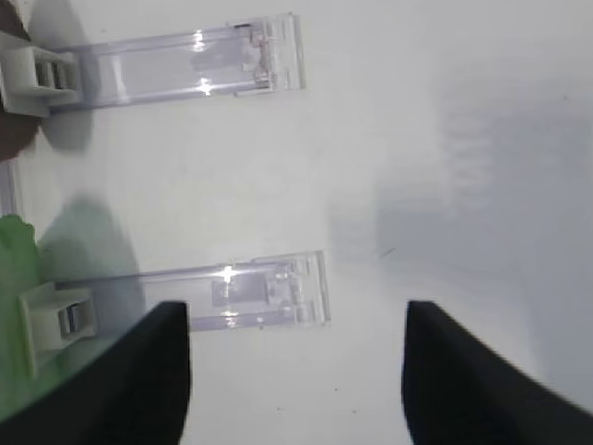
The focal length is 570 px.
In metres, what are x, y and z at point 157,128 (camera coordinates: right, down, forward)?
(-0.075, -0.051, 0.308)

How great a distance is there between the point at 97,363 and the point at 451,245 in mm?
233

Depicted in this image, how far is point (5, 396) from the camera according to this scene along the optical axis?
9.71 inches

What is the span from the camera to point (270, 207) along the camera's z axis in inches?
11.98

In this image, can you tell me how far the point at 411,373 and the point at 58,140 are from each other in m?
0.264

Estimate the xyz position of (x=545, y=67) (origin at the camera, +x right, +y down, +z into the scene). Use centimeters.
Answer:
(12.3, -7.6, 28.2)

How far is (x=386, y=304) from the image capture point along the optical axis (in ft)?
0.990

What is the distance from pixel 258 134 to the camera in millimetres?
302

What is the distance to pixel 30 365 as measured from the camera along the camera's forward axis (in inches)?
10.63

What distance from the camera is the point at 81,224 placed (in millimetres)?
317

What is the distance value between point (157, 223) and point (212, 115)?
6.6 cm

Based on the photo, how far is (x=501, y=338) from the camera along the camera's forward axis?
0.296 m

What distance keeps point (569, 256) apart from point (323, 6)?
0.178 m

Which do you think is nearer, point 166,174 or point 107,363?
point 107,363

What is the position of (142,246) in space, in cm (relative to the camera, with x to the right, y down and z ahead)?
(-8.5, 1.4, 31.4)

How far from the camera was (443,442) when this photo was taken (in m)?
0.096

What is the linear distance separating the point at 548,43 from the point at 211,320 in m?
0.224

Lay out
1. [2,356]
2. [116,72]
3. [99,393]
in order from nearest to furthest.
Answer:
1. [99,393]
2. [2,356]
3. [116,72]

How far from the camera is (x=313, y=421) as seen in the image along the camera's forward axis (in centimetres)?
31.2

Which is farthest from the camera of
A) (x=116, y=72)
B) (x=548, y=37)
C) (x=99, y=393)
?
(x=116, y=72)

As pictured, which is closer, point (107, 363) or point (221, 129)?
point (107, 363)

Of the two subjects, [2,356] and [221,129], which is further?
[221,129]

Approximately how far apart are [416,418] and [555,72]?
0.230 metres
